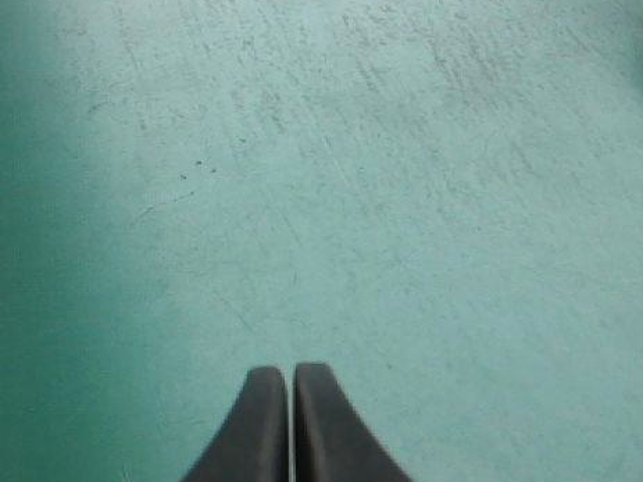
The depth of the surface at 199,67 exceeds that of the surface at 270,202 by sixty-nine millimetres.
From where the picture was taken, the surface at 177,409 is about two hundred eighty-four millimetres away.
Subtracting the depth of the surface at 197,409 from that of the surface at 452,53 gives one hundred seventy-four millimetres.
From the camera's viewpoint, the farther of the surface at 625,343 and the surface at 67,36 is the surface at 67,36.
